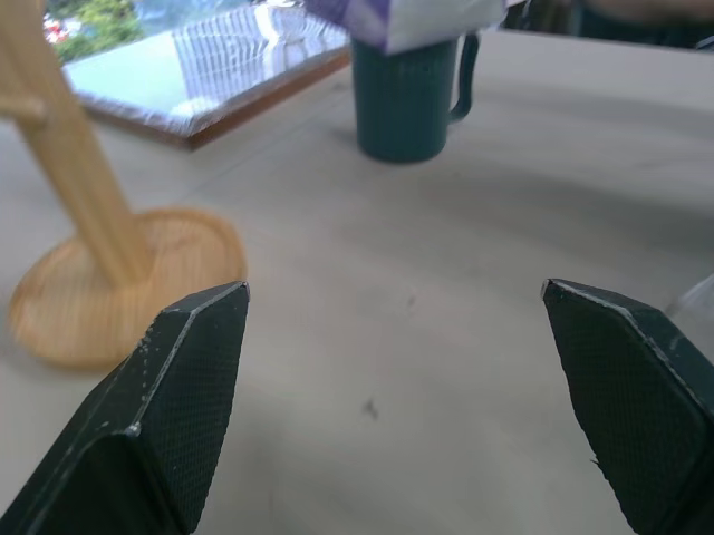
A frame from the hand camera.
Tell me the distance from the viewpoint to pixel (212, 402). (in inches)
roughly 3.0 in

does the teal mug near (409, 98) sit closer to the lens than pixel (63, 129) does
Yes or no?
no

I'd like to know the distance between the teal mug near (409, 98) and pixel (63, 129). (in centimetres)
roughly 20.6 cm

